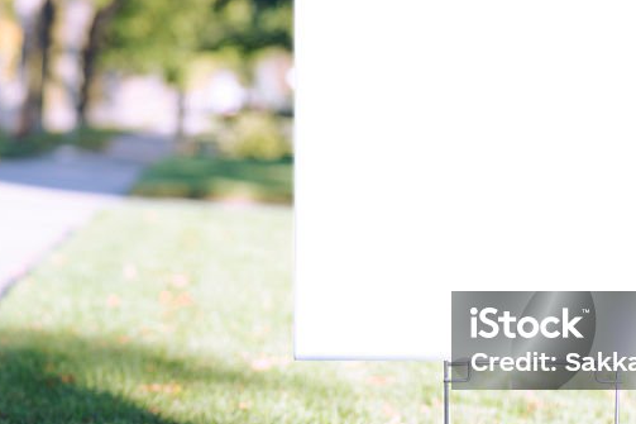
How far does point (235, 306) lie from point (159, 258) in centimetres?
232

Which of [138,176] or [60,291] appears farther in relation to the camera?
[138,176]

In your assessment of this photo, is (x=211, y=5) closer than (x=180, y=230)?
No

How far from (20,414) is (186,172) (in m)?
15.6

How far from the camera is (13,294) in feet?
30.3

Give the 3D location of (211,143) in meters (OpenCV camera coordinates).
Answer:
(-2.34, -1.51, 33.06)

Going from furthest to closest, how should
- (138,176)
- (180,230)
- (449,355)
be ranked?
1. (138,176)
2. (180,230)
3. (449,355)

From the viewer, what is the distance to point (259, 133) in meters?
28.1

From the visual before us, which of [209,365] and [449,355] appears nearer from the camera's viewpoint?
[449,355]

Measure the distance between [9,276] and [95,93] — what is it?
127 ft

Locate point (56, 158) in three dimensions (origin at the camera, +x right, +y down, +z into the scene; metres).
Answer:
(-4.63, -0.94, 26.54)

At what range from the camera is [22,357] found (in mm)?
7139

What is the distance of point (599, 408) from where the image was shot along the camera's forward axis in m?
7.11

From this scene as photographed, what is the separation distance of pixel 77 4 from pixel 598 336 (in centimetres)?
3164

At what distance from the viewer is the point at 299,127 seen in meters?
3.95

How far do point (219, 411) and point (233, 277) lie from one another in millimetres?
4299

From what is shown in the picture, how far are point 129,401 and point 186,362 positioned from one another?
1005 mm

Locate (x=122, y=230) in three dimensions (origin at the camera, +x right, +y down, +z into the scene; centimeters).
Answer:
(-175, 17, 1339)

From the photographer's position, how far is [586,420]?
671 cm

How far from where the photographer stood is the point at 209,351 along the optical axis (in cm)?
770

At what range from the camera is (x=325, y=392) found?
22.9 ft

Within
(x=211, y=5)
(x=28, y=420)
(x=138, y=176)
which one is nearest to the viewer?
(x=28, y=420)

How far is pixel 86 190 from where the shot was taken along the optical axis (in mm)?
19247
